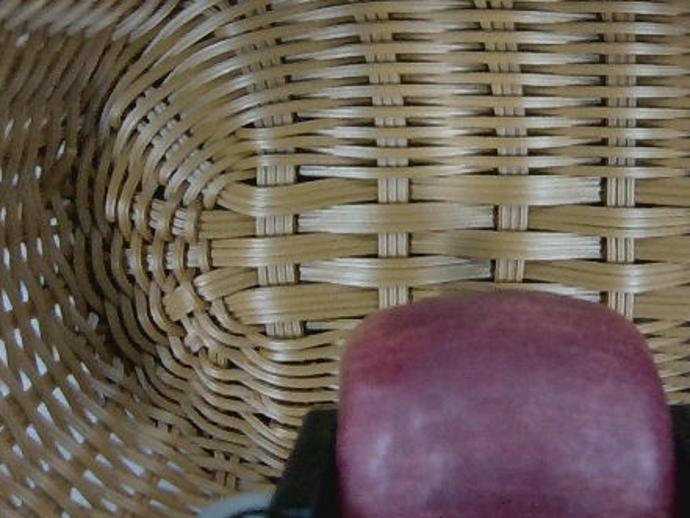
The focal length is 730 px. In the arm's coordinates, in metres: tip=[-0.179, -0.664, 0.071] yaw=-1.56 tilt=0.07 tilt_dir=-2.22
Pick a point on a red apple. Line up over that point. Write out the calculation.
Red apple: pixel (504, 417)
Spot straight below the gripper: (496, 440)
Gap right in the picture ≈ -0.002 m
Gap up in the picture ≈ 0.019 m
Picture right, in the arm's axes = (cos(yaw), sin(yaw)) = (cos(-1.56), sin(-1.56)) = (0.011, -1.000)
Picture up, in the arm's axes = (-sin(yaw), cos(yaw)) = (1.000, 0.011)
Move = gap right * picture right + gap up * picture up = -0.002 * (0.011, -1.000) + 0.019 * (1.000, 0.011) = (0.019, 0.002) m
Target = tip + move = (-0.179, -0.664) + (0.019, 0.002) = (-0.160, -0.662) m
Distance to move = sqrt(0.019^2 + 0.002^2) = 0.019 m
Lined up before the move (within 0.02 m)? 0.019 < 0.02, so yes
